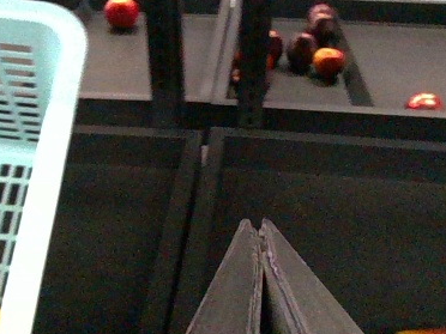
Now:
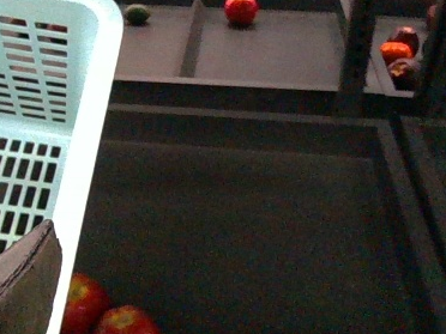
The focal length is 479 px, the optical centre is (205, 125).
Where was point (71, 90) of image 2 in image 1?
[41, 110]
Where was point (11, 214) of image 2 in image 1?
out of view
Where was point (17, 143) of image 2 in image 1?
out of view
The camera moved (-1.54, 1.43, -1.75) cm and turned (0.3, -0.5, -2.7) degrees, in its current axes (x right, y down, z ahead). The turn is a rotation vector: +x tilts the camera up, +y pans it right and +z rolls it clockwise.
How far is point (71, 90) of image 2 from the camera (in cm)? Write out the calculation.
Match in image 1: (41, 110)
Lens distortion: small
Corrected for the turn = (41, 110) rotated by (-0.3, 0.5, 2.7) degrees = (47, 105)
Disparity in x = 47 - 71 = -24 px
Pixels from centre = 47 - 205 = -158 px
Depth = (focal length × move right - pixels from centre × move ahead) / disparity = (479 × (-1.54) - (-158) × (-1.75)) / (-24) = (-737.66 - 276.5) / (-24) = -1014.16 / (-24) = 42.3 cm
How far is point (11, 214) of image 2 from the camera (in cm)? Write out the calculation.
Match in image 1: out of view, so can't triangulate
Estimated depth ≈ 45.6 cm
